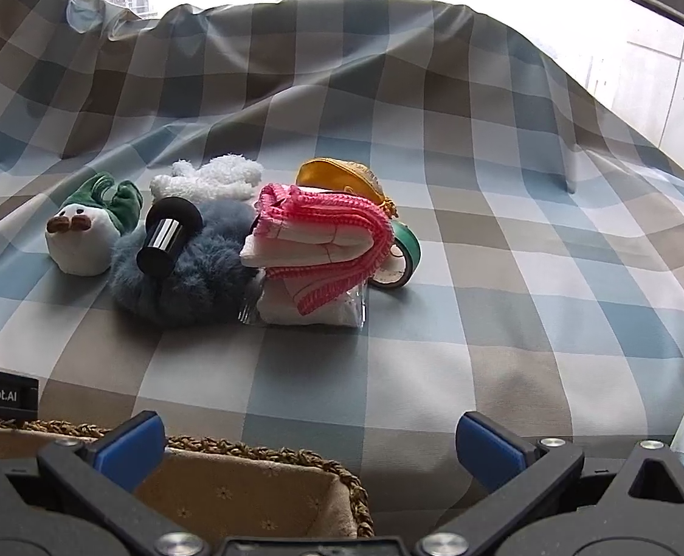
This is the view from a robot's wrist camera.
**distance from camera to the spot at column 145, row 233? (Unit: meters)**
around 0.279 meters

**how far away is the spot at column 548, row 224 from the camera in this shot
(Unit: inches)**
around 16.7 inches

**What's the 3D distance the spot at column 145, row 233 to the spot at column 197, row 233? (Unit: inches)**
around 1.6 inches

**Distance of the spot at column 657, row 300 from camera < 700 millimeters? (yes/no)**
yes

